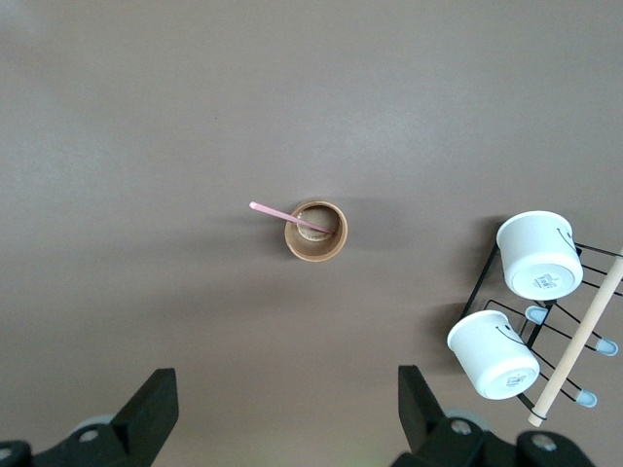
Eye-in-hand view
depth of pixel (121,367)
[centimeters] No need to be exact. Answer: 65 centimeters
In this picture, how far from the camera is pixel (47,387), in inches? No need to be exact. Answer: 26 inches
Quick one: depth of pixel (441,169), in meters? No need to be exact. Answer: 0.59 meters
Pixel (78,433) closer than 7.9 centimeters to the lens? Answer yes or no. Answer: no
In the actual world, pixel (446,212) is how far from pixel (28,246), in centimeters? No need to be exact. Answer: 69 centimeters
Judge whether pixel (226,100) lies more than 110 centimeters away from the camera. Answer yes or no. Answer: no
